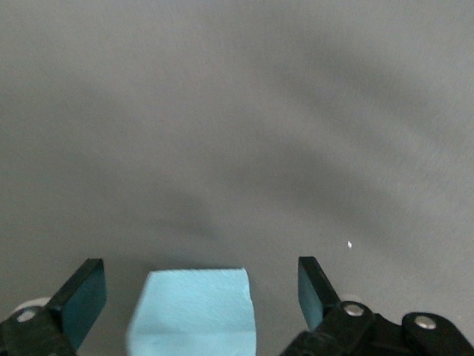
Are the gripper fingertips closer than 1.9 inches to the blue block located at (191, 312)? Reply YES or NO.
YES
